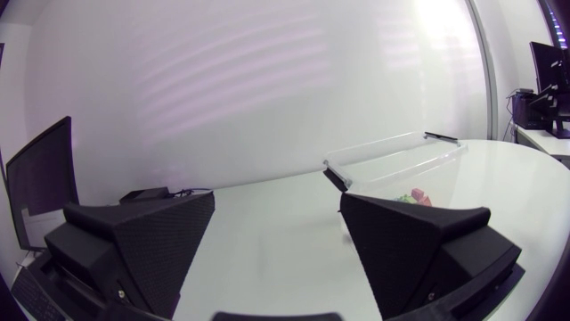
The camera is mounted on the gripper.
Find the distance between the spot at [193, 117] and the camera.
It's 0.792 m away.
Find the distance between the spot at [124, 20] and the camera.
It's 0.673 m away.
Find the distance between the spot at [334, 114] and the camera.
It's 0.800 m away.
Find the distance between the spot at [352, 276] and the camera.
It's 0.281 m away.
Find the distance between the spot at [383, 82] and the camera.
It's 0.772 m away.
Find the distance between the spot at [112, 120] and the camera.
It's 0.782 m away.
